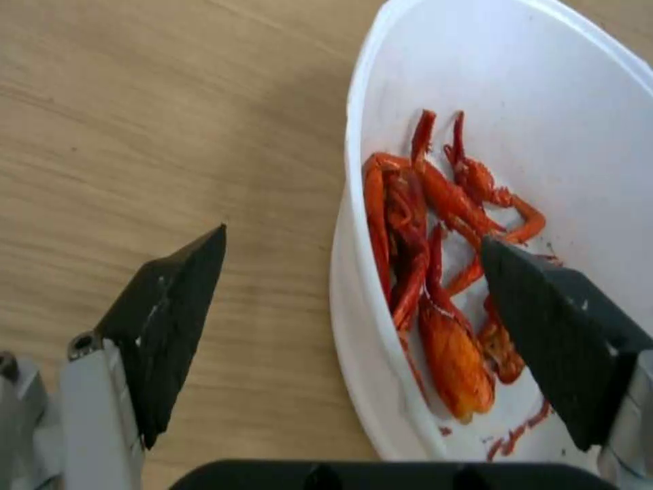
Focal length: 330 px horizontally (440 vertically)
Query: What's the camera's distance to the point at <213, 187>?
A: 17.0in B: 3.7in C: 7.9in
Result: C
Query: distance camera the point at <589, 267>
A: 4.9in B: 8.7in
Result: B
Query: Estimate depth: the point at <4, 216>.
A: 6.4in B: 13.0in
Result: A
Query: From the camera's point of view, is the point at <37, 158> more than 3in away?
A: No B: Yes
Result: B
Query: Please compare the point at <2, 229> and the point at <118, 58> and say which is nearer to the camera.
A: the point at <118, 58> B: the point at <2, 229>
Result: B
